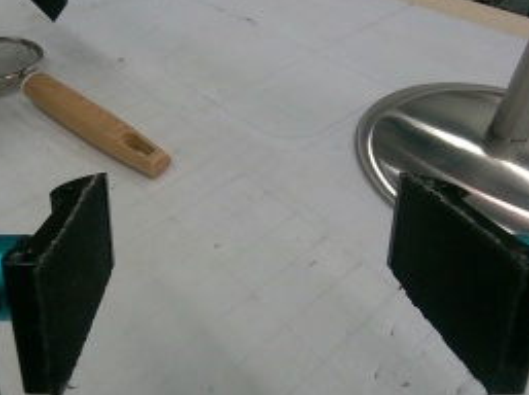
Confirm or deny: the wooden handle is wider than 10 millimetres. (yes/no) Yes.
